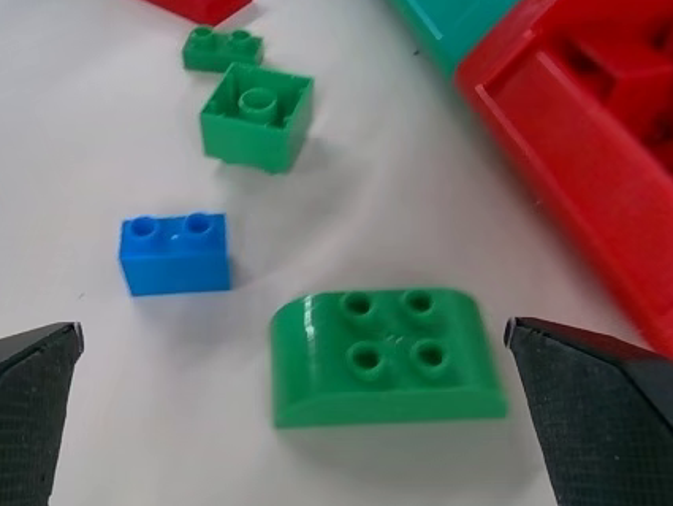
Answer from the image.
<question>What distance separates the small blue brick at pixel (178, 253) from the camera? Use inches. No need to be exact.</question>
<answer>It's about 7 inches away.</answer>
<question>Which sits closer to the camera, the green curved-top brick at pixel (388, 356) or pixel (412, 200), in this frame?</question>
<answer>Should be the green curved-top brick at pixel (388, 356).</answer>
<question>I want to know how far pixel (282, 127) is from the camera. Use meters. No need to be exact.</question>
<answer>0.23 meters.</answer>
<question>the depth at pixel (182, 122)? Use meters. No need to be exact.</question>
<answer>Depth: 0.24 meters.</answer>
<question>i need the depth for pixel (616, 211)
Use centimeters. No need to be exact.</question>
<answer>Around 17 centimeters.</answer>
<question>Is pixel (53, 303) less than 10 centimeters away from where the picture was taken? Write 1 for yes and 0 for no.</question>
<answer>0</answer>
